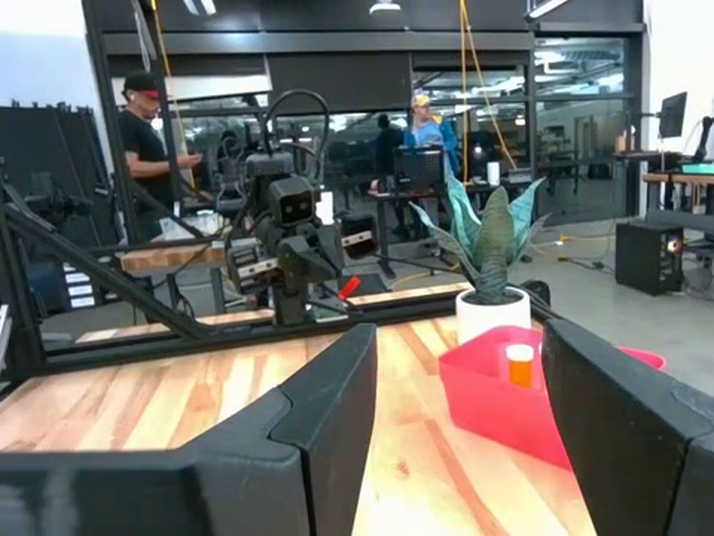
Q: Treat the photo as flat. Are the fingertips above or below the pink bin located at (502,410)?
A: Above
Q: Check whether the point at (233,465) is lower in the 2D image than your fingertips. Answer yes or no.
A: Yes
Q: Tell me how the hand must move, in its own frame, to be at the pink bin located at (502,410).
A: Right: 58 mm, down: 215 mm, forward: 264 mm
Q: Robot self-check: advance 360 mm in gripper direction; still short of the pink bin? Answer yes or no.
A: No
